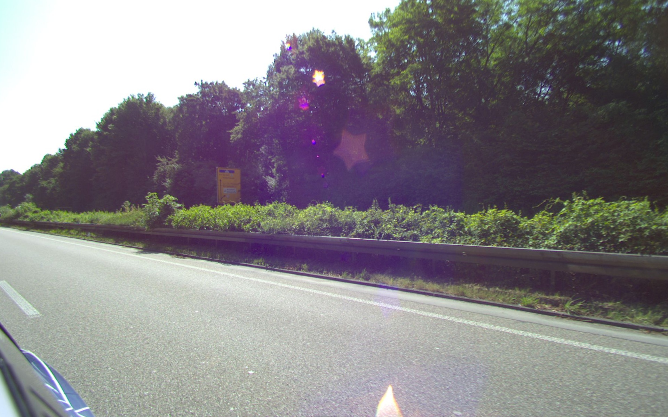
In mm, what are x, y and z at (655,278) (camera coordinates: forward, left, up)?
(4567, -4300, -915)

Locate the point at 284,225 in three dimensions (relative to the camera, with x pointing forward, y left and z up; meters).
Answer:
(9.60, 1.23, -0.49)

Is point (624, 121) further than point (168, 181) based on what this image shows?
No

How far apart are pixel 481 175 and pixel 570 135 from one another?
5127mm

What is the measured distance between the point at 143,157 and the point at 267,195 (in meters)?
33.3

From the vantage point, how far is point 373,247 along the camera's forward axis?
292 inches

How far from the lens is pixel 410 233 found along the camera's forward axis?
727cm

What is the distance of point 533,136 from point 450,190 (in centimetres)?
637

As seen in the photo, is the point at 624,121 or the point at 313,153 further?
the point at 313,153

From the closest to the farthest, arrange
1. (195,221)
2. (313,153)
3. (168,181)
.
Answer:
(195,221) < (313,153) < (168,181)

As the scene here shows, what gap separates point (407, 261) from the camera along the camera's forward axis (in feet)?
26.6

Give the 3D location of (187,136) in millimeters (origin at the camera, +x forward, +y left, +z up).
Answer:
(55383, 22537, 11071)

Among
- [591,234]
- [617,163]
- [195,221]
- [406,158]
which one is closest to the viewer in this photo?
[591,234]

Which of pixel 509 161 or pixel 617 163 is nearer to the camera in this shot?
pixel 617 163

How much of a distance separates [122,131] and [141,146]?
13.9ft

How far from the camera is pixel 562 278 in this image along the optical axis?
5613 millimetres

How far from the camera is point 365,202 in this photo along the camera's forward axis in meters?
28.3

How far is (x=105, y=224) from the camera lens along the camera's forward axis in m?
18.6

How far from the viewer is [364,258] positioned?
847cm

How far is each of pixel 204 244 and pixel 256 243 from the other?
3469 mm

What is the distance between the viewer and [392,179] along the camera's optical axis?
90.4ft

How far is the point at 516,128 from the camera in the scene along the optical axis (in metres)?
23.9

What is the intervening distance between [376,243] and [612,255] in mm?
3807
